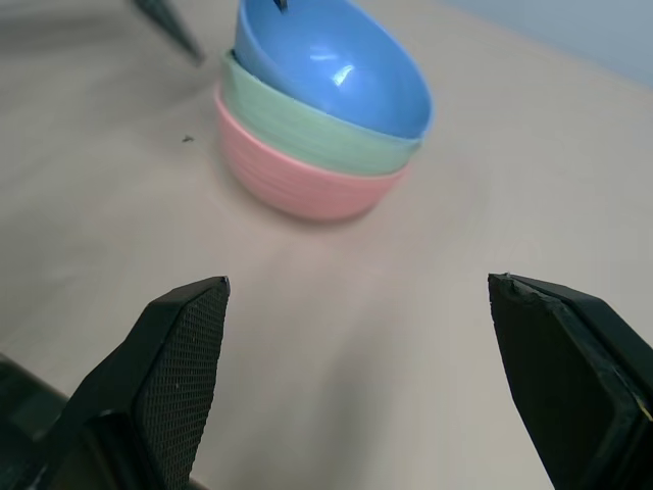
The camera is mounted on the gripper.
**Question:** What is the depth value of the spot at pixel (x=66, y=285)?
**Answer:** 207 mm.

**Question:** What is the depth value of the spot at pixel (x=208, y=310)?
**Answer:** 88 mm.

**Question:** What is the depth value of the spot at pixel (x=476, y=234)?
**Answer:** 307 mm.

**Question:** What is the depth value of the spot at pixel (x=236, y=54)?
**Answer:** 221 mm.

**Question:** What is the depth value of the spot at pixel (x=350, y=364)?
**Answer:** 215 mm.

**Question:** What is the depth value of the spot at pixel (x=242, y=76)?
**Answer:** 207 mm.

